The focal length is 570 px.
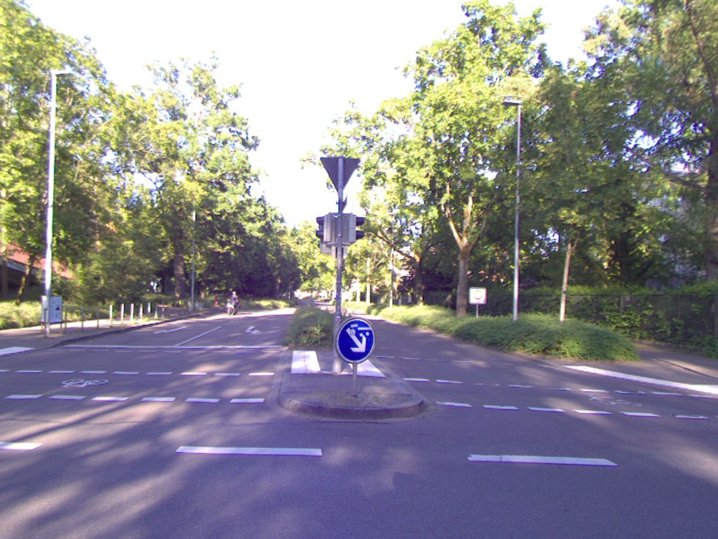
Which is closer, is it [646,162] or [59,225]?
[646,162]

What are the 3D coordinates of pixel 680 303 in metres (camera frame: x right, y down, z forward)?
(10.44, 1.09, 19.86)

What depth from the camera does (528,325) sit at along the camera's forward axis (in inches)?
717

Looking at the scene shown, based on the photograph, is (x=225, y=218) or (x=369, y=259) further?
(x=369, y=259)

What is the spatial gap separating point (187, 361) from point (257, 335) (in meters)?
6.24

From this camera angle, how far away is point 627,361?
616 inches

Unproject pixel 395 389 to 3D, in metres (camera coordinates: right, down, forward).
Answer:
(0.53, 1.72, 8.53)

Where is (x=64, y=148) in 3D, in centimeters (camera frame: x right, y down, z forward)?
(-1218, -484, 2247)

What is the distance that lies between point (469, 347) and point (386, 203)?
26949mm

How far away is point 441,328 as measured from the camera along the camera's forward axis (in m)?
26.5

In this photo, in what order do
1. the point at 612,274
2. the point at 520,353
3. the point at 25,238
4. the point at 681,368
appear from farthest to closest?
the point at 612,274 > the point at 25,238 > the point at 520,353 > the point at 681,368

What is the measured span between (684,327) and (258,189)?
137 ft

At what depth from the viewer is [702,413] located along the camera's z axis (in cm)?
891

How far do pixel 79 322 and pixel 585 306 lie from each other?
2070 centimetres

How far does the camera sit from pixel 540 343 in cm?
1763

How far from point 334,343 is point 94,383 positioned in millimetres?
4209

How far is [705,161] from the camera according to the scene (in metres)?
21.1

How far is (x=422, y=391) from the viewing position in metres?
9.40

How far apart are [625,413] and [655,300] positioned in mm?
14321

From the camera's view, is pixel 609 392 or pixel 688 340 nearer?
pixel 609 392

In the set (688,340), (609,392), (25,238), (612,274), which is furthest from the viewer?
(612,274)

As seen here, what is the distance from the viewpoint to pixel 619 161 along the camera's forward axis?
1742cm

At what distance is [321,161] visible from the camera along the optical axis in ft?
38.2
